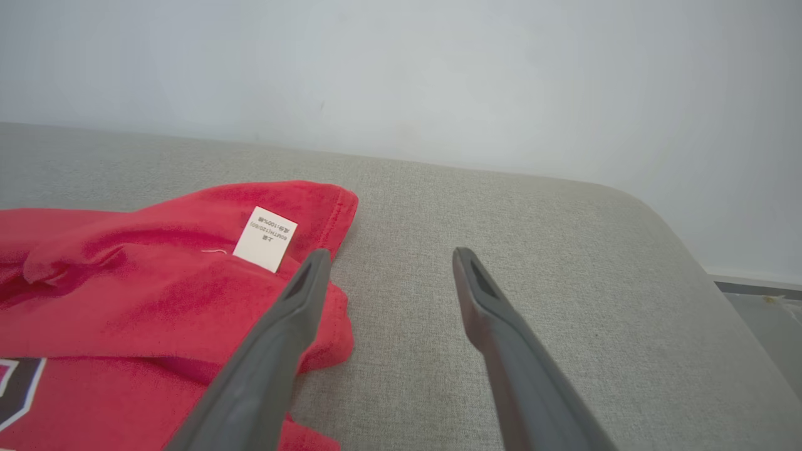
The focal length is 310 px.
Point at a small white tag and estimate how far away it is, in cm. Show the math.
Location: (265, 237)
Endpoints: (254, 263), (275, 214)
Apparent span = sqrt((275 - 254)^2 + (263 - 214)^2) = 53 px
Actual span ≈ 3.2 cm
Depth = focal length * actual span / apparent span = 310 * 3.2 / 53 = 18.7 cm
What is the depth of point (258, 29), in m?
0.418
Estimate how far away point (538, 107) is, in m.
0.469
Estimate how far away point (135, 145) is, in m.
0.343
